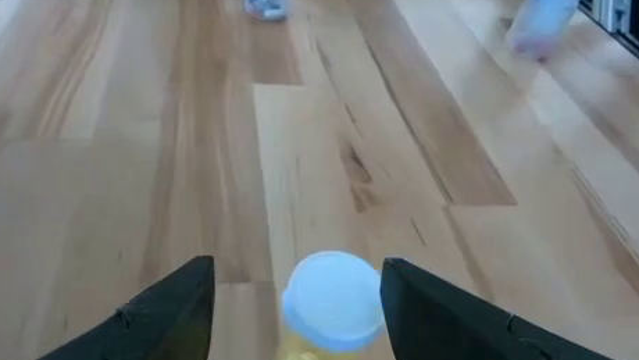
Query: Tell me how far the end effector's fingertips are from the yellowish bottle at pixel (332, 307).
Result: The gap is 0.4 inches.
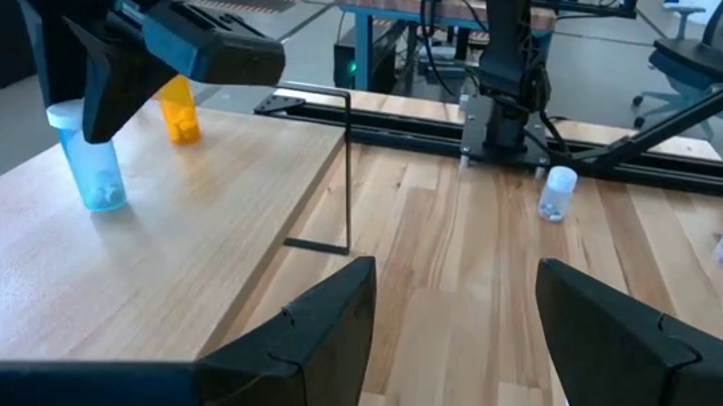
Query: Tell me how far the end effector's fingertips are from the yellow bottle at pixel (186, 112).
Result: The gap is 11.9 inches.
